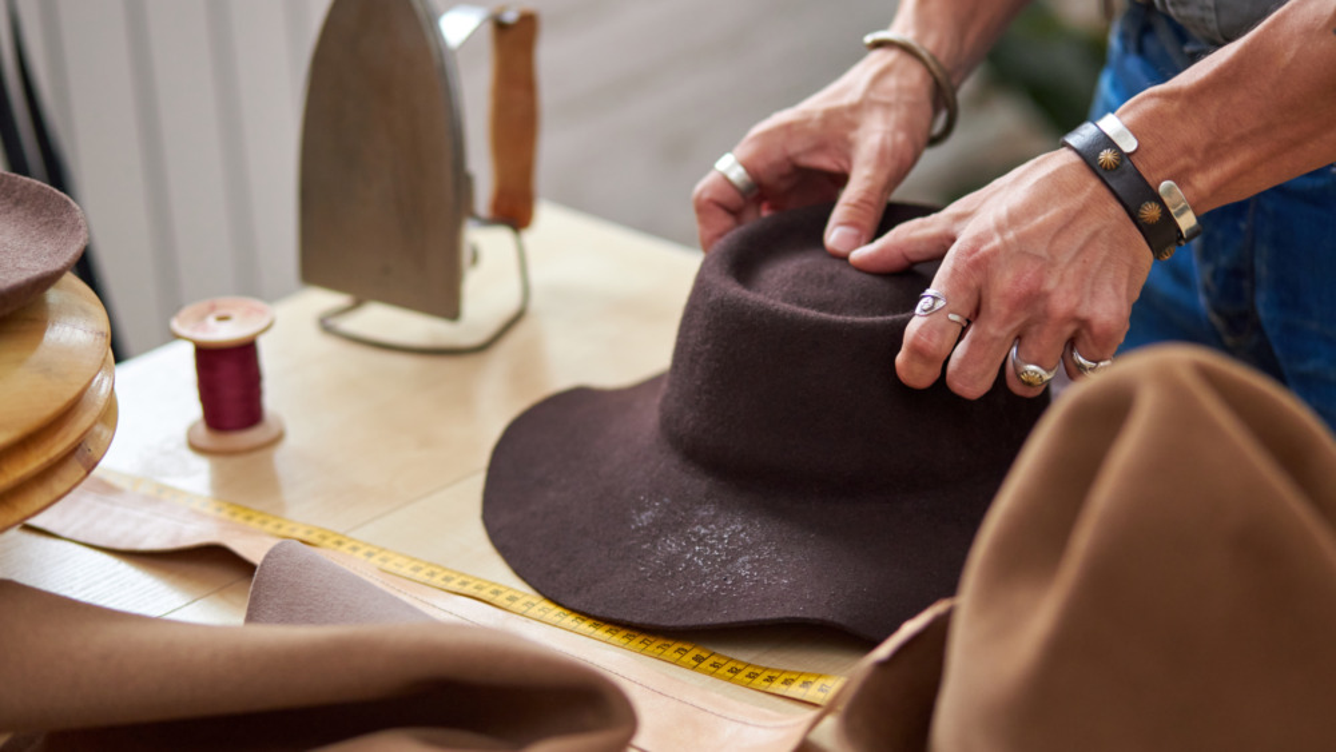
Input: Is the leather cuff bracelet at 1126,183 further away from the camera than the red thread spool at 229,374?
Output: no
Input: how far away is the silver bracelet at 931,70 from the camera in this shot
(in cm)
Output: I'd say 87.3 cm.
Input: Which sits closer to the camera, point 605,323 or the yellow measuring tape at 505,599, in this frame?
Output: Pretty sure it's the yellow measuring tape at 505,599.
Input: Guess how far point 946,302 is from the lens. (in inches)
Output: I'd say 27.3 in.
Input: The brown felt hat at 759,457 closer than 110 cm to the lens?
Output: yes
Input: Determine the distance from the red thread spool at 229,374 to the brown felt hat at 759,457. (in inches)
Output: Just about 11.3 in.
